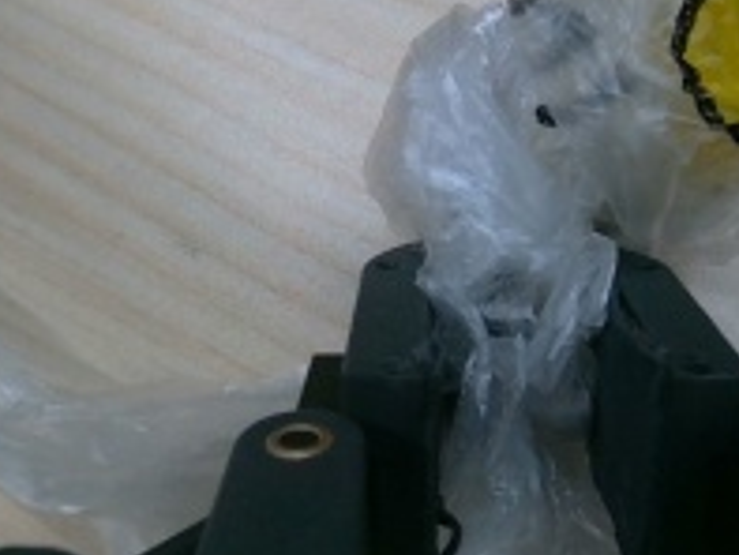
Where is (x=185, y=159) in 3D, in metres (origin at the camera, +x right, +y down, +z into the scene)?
(-0.029, -0.019, 0.131)

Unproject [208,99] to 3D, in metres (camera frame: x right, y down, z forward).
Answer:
(-0.026, -0.029, 0.135)

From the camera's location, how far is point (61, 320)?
0.122 meters

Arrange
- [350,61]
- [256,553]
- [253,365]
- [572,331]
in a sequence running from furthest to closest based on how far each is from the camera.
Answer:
[350,61], [253,365], [572,331], [256,553]

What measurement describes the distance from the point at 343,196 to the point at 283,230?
0.011 metres

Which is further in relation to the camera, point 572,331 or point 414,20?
point 414,20

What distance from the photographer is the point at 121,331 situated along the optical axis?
121 mm

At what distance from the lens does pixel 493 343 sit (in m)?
0.085

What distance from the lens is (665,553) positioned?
0.240ft

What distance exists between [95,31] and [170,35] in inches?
0.51

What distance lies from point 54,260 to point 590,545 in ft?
0.287

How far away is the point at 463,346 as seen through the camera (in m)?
0.085

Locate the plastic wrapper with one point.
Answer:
(545,163)

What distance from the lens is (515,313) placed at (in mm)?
85

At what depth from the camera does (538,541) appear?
0.270 ft

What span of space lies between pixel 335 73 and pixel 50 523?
80 millimetres

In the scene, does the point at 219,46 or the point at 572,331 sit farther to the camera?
the point at 219,46

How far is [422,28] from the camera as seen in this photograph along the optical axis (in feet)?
0.450
